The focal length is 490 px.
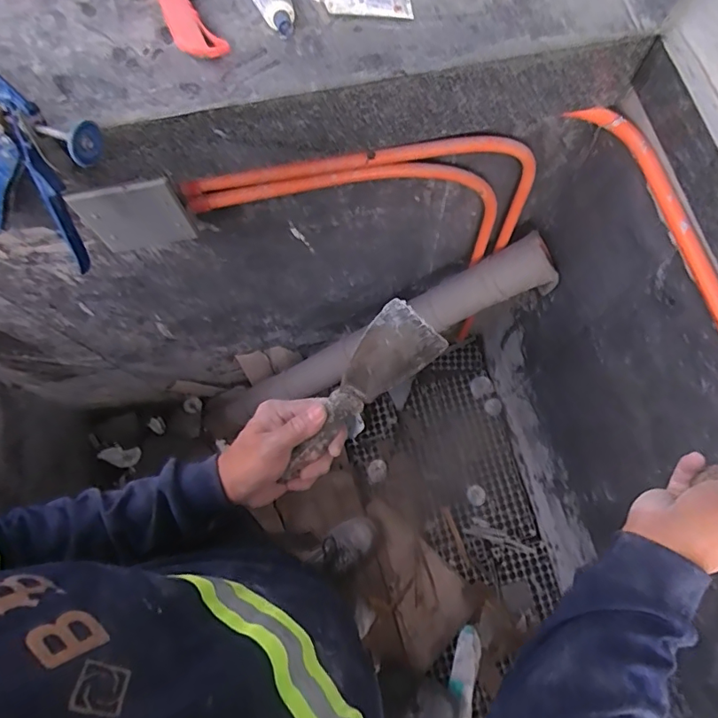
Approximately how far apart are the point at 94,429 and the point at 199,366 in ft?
1.481

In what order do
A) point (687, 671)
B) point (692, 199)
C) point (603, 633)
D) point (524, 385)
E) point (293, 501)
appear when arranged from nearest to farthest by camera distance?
1. point (603, 633)
2. point (692, 199)
3. point (687, 671)
4. point (524, 385)
5. point (293, 501)

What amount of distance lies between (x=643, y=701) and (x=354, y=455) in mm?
1277

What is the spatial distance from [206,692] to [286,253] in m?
0.761

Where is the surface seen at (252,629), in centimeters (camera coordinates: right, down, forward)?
(-6.6, 17.0, 31.2)

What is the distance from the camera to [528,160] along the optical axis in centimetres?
74.3

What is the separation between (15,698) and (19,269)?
767mm

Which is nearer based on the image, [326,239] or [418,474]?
[326,239]

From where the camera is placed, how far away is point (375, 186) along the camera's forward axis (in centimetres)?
77.7

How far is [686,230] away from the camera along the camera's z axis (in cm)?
55.8

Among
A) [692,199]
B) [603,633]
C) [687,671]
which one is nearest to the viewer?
[603,633]

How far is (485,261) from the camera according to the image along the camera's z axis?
101.8 cm

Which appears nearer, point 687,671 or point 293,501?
point 687,671

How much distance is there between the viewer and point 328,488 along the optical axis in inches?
59.65

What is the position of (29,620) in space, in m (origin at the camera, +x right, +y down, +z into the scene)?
(-0.150, 0.120, 0.234)

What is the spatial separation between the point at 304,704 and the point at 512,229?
857 millimetres

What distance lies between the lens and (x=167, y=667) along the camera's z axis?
0.249 m

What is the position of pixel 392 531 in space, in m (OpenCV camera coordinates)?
(0.104, 0.520, 1.482)

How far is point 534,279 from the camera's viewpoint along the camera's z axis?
37.72 inches

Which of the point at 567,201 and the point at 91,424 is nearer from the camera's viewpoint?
the point at 567,201

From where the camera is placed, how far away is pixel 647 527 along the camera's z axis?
364 mm

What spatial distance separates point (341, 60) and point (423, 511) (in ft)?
4.209

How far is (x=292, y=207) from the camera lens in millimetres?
793
